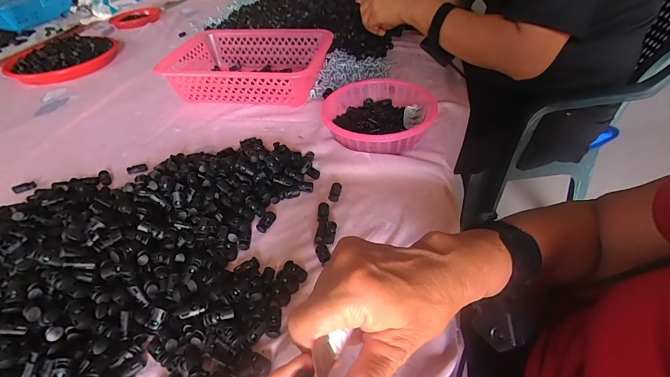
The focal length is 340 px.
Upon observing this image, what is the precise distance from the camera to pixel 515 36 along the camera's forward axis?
0.539 meters

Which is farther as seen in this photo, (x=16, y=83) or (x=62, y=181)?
(x=16, y=83)

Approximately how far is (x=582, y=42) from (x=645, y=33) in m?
0.156

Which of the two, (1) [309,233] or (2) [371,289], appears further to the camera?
(1) [309,233]

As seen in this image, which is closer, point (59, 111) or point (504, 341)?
point (504, 341)

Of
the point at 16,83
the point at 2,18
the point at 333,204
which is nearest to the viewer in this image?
the point at 333,204

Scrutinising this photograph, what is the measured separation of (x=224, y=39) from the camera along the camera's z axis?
72.6 centimetres

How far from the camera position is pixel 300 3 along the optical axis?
799mm

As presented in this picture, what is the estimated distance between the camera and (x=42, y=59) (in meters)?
0.774

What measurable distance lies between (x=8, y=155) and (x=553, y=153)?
3.209ft

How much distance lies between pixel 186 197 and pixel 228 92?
268 millimetres

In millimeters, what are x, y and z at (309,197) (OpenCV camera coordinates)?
(-33, 11, 448)

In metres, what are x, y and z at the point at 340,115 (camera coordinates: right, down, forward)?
(0.009, -0.123, 0.572)

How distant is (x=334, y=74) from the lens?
25.49 inches

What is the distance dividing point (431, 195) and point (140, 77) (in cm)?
66.9

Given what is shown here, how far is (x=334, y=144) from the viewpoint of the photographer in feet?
1.666

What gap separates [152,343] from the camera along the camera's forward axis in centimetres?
31.4

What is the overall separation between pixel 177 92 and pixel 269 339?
0.518 metres

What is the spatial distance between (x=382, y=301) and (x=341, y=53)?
0.593 m

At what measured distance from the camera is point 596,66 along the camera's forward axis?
58.9cm

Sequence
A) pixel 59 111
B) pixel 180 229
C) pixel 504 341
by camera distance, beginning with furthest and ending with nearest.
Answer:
pixel 59 111
pixel 180 229
pixel 504 341

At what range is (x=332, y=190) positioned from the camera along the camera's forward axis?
17.46 inches

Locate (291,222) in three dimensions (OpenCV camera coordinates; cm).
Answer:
(-5.4, 4.2, 42.1)
